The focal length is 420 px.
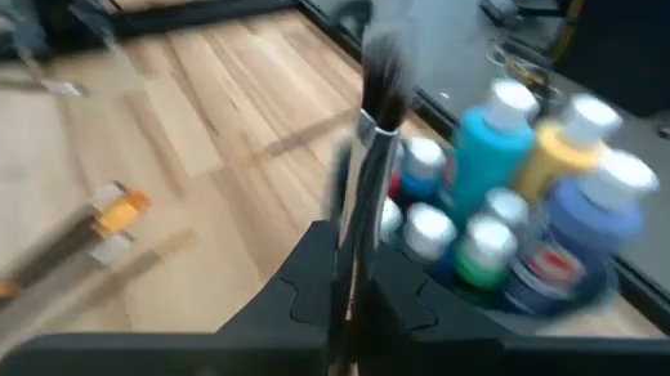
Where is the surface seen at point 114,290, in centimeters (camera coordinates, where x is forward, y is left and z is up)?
(32.8, 18.2, -8.4)

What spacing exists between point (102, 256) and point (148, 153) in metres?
0.134

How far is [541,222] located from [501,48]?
2493 mm

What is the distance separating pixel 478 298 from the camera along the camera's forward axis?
0.993ft

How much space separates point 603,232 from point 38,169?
1.602 ft

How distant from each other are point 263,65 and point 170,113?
0.521 ft

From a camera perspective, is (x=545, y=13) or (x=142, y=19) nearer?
(x=142, y=19)

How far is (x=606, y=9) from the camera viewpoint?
6.792ft

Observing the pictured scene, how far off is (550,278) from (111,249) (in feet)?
1.135

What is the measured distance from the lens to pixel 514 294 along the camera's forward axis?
298mm

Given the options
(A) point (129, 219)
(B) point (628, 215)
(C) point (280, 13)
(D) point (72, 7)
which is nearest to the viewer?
(B) point (628, 215)

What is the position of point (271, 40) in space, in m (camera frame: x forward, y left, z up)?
(0.634, 0.099, 0.224)

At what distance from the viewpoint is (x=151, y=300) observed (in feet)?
1.069

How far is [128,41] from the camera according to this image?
1.939 feet

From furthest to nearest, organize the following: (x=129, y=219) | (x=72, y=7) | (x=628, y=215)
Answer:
(x=72, y=7), (x=129, y=219), (x=628, y=215)

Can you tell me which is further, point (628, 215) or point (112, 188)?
point (112, 188)

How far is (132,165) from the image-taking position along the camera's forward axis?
0.425 m

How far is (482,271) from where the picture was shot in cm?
28.8

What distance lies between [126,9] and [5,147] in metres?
0.309

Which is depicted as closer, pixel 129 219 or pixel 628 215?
pixel 628 215

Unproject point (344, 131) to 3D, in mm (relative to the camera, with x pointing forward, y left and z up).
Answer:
(502, -10, 66)

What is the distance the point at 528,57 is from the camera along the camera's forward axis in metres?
2.390

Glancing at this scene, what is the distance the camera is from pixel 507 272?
296 millimetres
